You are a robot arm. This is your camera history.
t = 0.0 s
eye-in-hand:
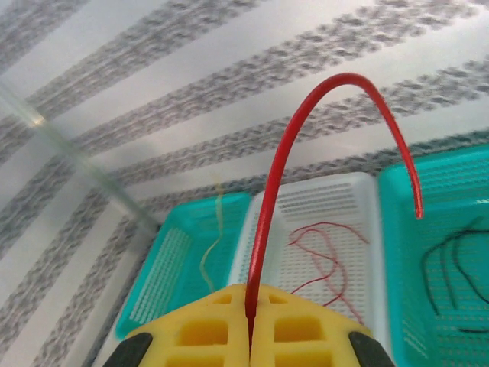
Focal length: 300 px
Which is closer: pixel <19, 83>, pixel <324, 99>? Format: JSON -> {"estimate": "pixel <324, 99>"}
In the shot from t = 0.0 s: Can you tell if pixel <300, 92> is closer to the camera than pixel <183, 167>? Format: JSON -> {"estimate": true}
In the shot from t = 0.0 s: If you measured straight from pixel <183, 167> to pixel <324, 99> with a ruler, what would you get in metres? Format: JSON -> {"estimate_m": 0.404}
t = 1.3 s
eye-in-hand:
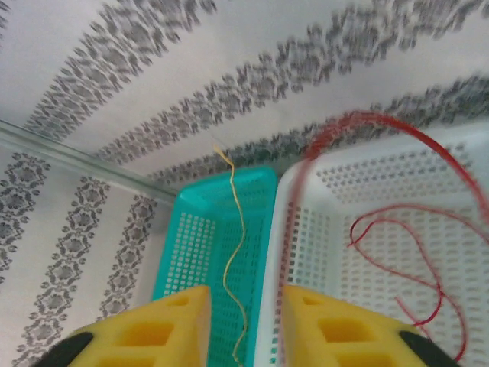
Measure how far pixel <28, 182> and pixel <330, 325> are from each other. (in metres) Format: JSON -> {"estimate_m": 0.722}
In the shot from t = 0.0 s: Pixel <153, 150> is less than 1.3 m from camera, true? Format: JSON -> {"estimate": true}
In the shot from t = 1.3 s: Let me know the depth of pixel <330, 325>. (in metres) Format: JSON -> {"estimate_m": 0.071}
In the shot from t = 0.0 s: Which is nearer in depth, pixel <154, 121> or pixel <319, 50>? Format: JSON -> {"estimate": "pixel <319, 50>"}
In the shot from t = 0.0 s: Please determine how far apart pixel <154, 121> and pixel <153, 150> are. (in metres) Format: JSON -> {"estimate_m": 0.097}
